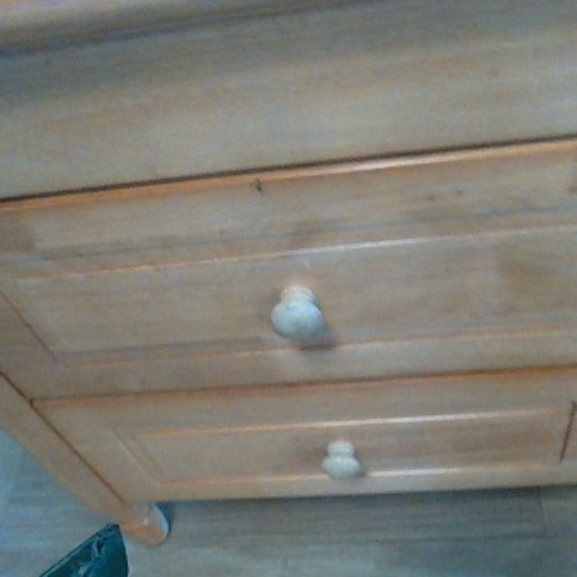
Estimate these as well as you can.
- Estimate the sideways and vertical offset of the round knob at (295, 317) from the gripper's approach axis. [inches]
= 1.0 to the left and 2.3 down
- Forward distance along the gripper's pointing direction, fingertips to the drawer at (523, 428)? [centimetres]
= 27.4
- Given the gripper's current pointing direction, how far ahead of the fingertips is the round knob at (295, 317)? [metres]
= 0.210
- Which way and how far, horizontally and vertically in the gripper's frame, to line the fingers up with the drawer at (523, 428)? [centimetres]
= 10.8 to the right and 16.0 down
